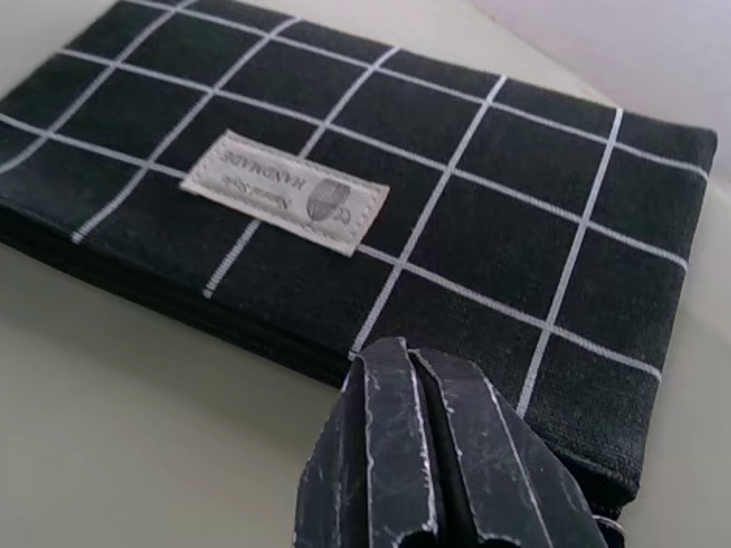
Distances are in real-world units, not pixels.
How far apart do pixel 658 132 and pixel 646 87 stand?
3.9cm

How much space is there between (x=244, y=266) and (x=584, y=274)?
9.0 centimetres

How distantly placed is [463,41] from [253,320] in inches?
6.02

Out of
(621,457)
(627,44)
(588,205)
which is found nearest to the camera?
(621,457)

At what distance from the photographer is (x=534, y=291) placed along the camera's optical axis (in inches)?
6.10

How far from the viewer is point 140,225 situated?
0.17m

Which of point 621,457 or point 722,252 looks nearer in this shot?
point 621,457

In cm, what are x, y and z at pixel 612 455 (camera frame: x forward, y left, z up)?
(13.3, -5.4, -4.0)

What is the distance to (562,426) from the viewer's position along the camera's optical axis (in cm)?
13.5

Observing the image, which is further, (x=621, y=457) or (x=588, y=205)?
(x=588, y=205)

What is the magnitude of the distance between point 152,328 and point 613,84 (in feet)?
0.61

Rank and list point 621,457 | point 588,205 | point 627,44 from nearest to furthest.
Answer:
point 621,457
point 588,205
point 627,44

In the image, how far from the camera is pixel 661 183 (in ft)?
0.61

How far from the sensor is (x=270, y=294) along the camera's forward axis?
0.15m

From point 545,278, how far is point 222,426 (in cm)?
9.0

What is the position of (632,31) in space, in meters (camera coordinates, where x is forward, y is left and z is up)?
(0.253, -0.110, 0.099)

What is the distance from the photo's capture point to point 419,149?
0.18m

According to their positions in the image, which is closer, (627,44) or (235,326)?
(235,326)

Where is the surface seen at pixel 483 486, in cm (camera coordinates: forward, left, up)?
(6.0, -1.2, -2.1)

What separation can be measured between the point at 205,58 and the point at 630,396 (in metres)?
0.17

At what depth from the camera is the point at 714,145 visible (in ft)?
0.66

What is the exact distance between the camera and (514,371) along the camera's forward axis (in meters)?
0.14

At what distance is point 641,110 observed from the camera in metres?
0.22
